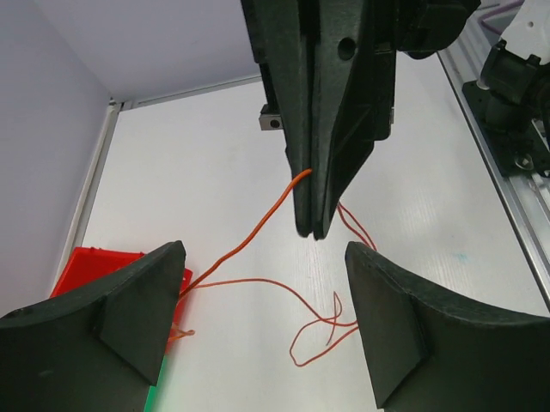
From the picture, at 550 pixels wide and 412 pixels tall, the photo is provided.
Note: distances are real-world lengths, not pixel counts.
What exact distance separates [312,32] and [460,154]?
0.48 meters

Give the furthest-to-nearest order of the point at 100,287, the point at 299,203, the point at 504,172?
the point at 504,172 → the point at 299,203 → the point at 100,287

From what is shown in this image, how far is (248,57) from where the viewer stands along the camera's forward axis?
0.76 meters

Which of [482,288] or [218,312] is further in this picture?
[218,312]

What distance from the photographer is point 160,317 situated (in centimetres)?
11.9

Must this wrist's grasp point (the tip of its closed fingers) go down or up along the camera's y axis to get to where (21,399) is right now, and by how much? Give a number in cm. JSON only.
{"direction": "down", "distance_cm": 1.7}

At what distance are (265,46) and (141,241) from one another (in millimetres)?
515

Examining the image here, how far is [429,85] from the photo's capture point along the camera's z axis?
0.62 m

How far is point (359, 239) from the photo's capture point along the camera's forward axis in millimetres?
500

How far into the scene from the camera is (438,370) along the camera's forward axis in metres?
0.07

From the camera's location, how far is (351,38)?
0.14 meters

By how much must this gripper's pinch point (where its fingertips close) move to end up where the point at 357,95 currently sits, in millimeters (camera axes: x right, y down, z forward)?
(46, -75, 20)

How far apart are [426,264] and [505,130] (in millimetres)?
255

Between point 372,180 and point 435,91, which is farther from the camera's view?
point 435,91

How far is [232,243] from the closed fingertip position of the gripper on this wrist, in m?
0.40

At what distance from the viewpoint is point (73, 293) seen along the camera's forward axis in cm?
8.8

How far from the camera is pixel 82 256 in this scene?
1.662 feet

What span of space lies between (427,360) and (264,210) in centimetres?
49.7

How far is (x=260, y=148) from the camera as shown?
63.3 centimetres

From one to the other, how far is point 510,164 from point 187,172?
0.54 m

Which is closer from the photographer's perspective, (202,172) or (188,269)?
(188,269)

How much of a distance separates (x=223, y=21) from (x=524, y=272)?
26.96 inches

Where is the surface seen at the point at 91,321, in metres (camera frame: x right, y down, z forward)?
(-0.042, 0.025, 0.076)

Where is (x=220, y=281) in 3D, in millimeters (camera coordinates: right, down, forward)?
(-88, 108, 517)

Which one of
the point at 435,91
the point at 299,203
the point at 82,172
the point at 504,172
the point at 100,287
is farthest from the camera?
the point at 82,172

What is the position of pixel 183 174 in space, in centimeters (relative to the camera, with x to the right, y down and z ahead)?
(-18.0, -6.9, 64.4)

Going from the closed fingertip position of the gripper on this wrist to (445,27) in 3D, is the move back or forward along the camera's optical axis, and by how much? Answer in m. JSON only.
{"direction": "forward", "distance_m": 0.090}
